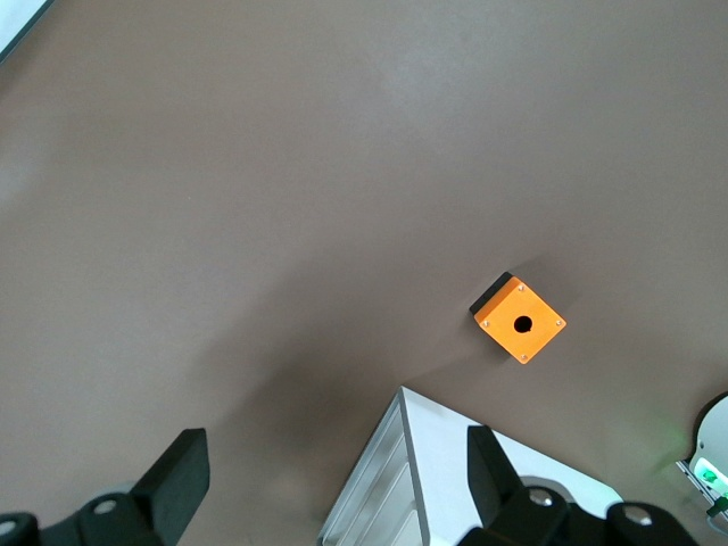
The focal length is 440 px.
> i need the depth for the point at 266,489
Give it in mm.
It's roughly 657 millimetres from the lens.
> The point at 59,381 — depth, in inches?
Approximately 24.6 inches.
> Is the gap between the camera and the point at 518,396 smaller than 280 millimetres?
nope
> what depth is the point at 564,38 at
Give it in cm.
Approximately 50.4 centimetres.
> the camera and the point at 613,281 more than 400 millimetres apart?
yep
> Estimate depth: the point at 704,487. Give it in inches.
Approximately 24.4 inches.
